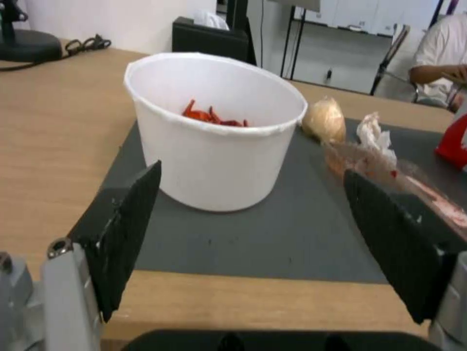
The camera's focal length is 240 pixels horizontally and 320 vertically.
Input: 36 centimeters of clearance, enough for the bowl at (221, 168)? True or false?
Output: true
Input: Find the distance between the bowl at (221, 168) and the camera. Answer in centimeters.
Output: 23.7 centimeters
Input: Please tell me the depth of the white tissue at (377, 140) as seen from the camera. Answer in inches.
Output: 18.9 inches
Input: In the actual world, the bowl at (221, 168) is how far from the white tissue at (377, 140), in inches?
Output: 15.5 inches
